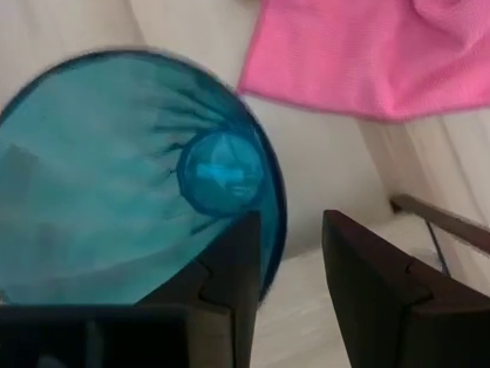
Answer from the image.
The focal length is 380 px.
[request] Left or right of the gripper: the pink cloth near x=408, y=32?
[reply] right
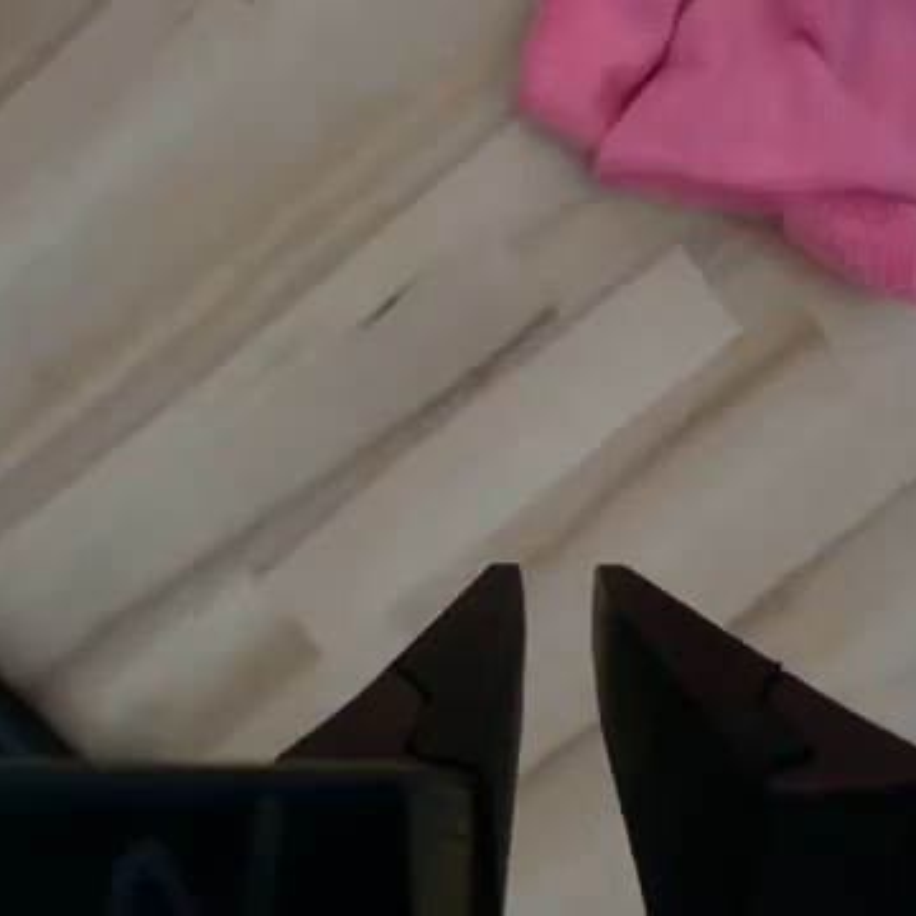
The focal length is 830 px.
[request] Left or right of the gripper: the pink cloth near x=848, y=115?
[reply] right
